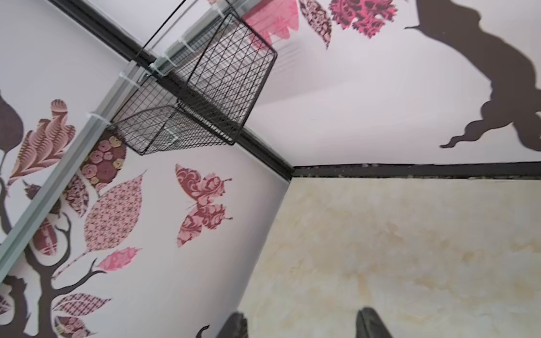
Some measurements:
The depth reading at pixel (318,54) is 49.4 centimetres.
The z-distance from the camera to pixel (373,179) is 65.1 centimetres.
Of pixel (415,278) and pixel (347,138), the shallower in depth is pixel (415,278).
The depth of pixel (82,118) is 66.4 centimetres.
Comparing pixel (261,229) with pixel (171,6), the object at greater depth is pixel (261,229).
